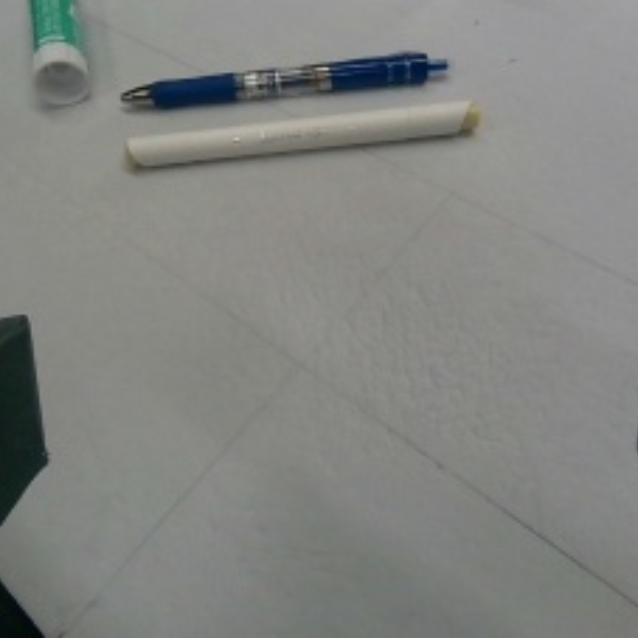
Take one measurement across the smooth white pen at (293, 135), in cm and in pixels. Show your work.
True span ≈ 14.5 cm
Edge pixels: (127, 153), (479, 115)
Span in the image = √((479 - 127)² + (153 - 115)²) = 354 px
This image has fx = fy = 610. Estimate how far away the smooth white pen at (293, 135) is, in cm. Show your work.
Distance = focal length × true span / span in the image = 610 × 14.5 / 354 = 25.0 cm
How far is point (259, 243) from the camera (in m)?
0.23
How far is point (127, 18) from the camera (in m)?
0.33
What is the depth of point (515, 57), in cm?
27.1
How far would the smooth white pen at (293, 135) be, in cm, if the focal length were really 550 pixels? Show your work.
Distance = focal length × true span / span in the image = 550 × 14.5 / 354 = 22.5 cm
